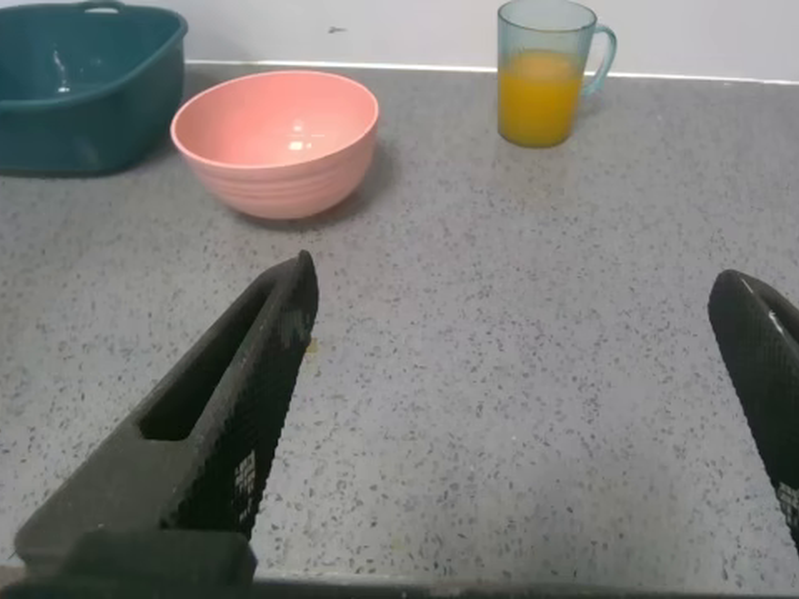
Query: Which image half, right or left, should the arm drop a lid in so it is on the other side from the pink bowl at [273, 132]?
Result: right
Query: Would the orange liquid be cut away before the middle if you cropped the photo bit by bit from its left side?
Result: no
